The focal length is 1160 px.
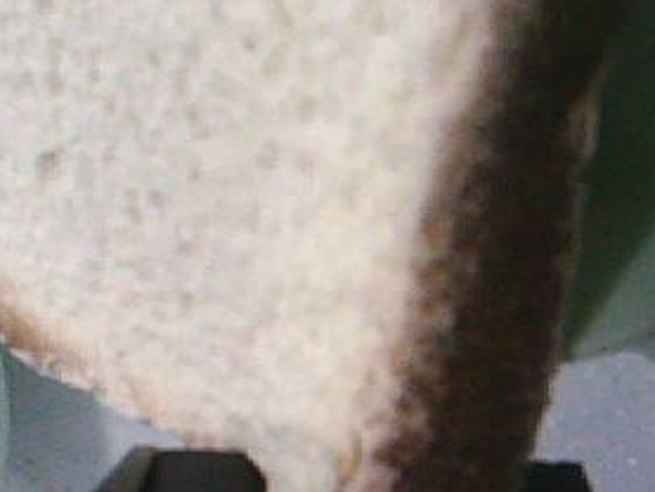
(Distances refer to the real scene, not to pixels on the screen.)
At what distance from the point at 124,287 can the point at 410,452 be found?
50 mm

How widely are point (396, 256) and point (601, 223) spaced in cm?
3.0

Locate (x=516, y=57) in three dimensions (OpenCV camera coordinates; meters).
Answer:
(0.013, -0.013, 0.077)

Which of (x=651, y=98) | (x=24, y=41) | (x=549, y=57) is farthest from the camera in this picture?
(x=24, y=41)

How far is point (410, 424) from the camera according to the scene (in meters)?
0.088

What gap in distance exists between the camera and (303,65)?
0.324ft

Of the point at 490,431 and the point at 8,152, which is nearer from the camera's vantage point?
the point at 490,431

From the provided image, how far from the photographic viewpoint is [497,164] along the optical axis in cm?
8.0

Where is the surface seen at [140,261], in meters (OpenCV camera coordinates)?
(-0.020, 0.002, 0.125)

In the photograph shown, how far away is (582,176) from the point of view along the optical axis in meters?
0.082

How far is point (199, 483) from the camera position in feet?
0.348

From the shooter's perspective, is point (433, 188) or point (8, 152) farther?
point (8, 152)

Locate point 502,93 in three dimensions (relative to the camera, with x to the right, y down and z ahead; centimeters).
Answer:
(1.2, -1.0, 7.8)

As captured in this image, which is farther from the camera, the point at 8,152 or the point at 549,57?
the point at 8,152

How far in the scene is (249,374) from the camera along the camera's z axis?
112mm

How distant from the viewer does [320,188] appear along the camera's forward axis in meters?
0.098

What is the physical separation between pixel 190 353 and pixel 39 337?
0.030m

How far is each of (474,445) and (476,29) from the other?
0.032m

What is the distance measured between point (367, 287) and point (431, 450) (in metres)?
0.014

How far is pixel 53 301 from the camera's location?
0.138 m

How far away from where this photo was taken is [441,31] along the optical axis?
0.081 metres

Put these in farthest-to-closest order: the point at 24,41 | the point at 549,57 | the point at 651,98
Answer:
the point at 24,41 > the point at 651,98 > the point at 549,57
